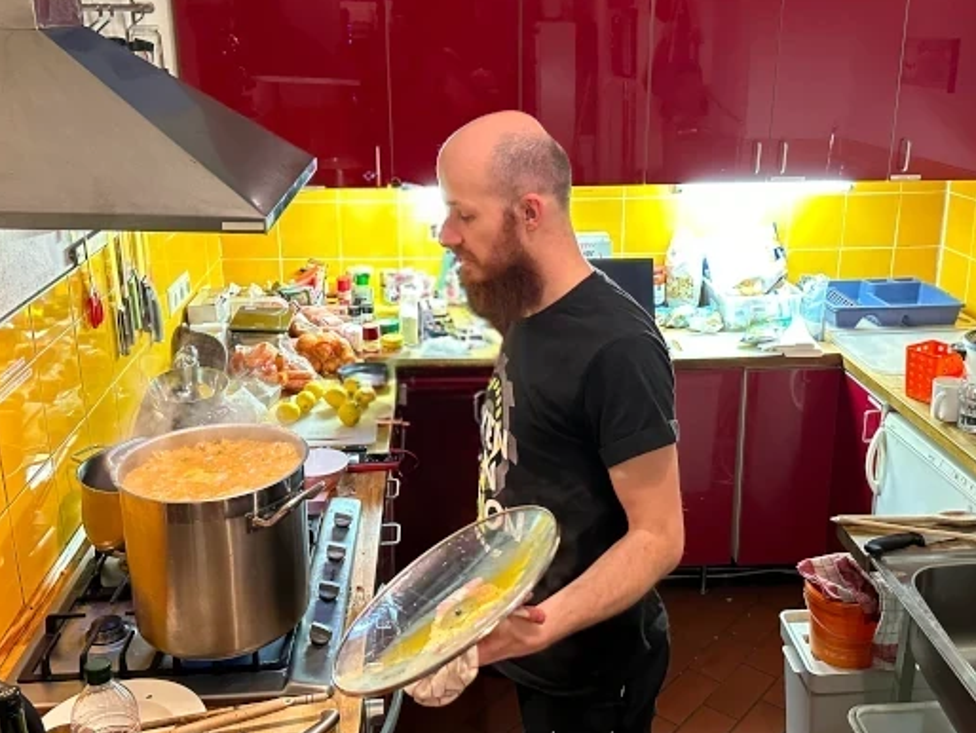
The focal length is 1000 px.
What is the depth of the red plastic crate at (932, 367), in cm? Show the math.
Edge pixels: (928, 339), (928, 404)
Real span ≈ 17.5 cm
Span in pixels = 404 - 339 = 65 px
Distance from the camera = focal length · real span / span in pixels = 1000 · 17.5 / 65 = 269.2 cm
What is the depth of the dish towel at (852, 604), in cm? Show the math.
Edge pixels: (833, 553), (857, 670)
Real span ≈ 25.9 cm
Span in pixels = √((857 - 833)² + (670 - 553)²) = 119 px
Distance from the camera = focal length · real span / span in pixels = 1000 · 25.9 / 119 = 217.6 cm
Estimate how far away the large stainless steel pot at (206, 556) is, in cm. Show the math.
Edge pixels: (217, 424), (217, 660)
Real span ≈ 34.3 cm
Span in pixels = 660 - 424 = 236 px
Distance from the camera = focal length · real span / span in pixels = 1000 · 34.3 / 236 = 145.3 cm
